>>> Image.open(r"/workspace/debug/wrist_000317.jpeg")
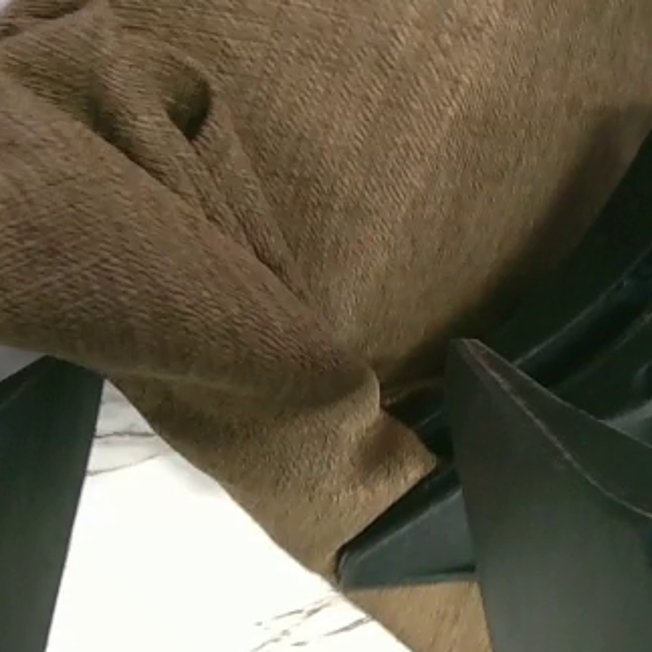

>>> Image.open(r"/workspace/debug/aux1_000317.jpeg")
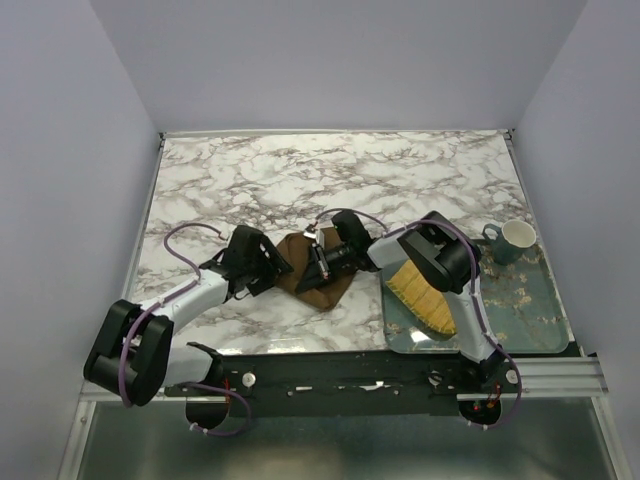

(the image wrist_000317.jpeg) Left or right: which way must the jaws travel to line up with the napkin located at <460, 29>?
Right
